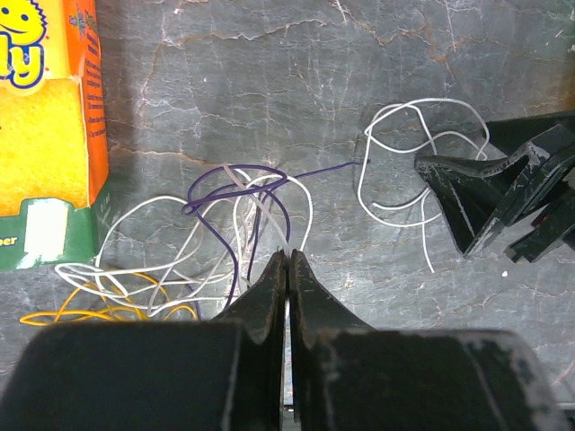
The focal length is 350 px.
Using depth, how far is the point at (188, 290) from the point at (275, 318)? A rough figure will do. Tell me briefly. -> Best guess: 7 inches.
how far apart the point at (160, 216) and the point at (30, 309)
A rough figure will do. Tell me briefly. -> About 4 inches apart.
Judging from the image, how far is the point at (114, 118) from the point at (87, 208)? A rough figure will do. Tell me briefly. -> Just about 3 inches.
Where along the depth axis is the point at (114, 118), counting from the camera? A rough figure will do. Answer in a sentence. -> It's 8 inches away.
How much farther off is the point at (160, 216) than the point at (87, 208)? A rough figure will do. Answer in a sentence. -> It's 3 inches farther away.
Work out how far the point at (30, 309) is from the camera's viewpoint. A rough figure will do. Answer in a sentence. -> It's 8 inches away.
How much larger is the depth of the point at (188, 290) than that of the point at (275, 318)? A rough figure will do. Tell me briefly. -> Around 6 inches deeper.
